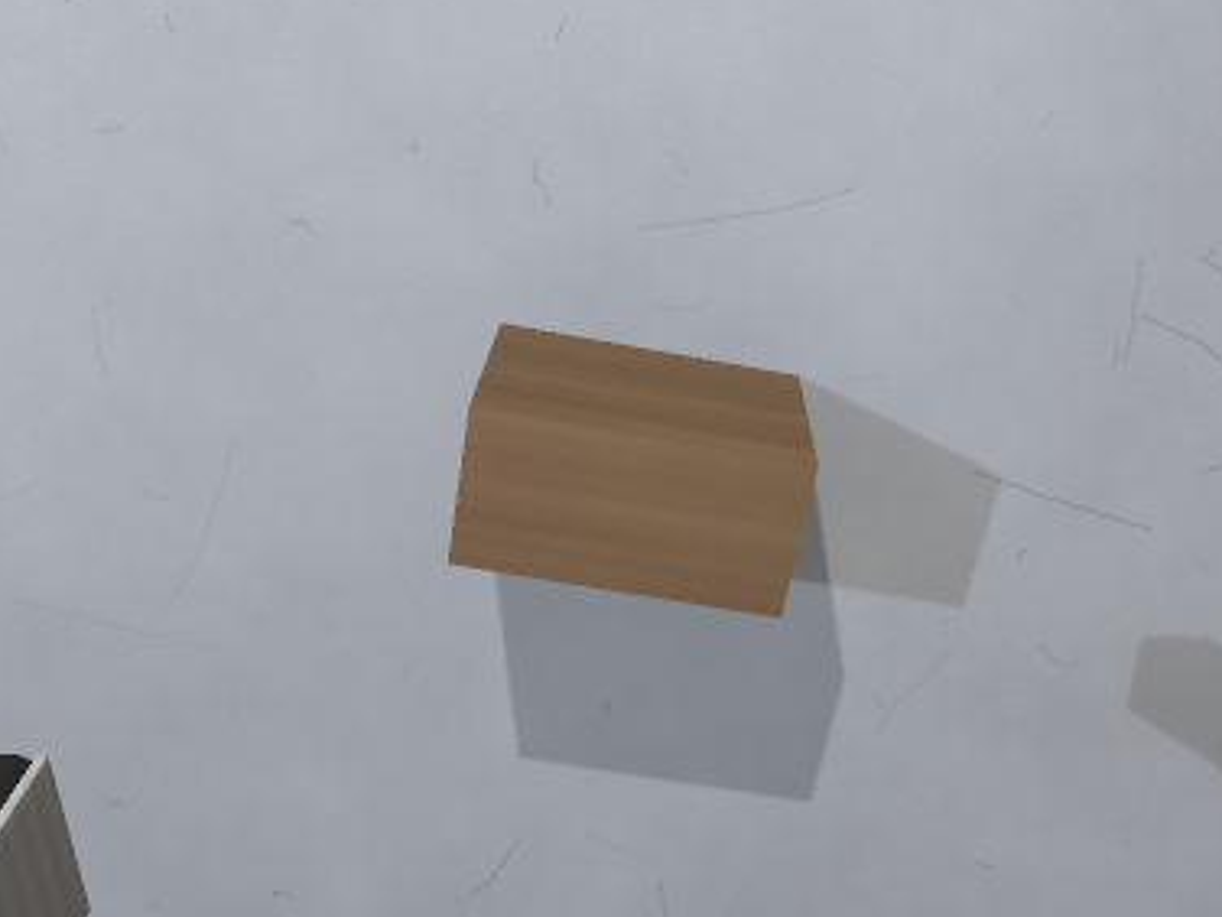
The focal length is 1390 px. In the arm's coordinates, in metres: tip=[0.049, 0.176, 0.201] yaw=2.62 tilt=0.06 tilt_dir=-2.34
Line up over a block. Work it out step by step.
Block: pixel (635, 473)
Where the gripper would land: (692, 282)
Gap right in the image ≈ -0.009 m
Gap up in the image ≈ -0.018 m
Image right, in the arm's axes = (cos(yaw), sin(yaw)) = (cos(2.62), sin(2.62)) = (-0.867, 0.498)
Image up, in the arm's axes = (-sin(yaw), cos(yaw)) = (-0.498, -0.867)
Move = gap right × image right + gap up × image up = -0.009 × (-0.867, 0.498) + (-0.018) × (-0.498, -0.867) = (0.017, 0.011) m
Goal = tip + move = (0.049, 0.176) + (0.017, 0.011) = (0.066, 0.187) m
Distance to move = √(0.017² + 0.011²) = 0.02025 m
Lined up before the move (within 0.02 m)? 0.02025 ≥ 0.02, so no
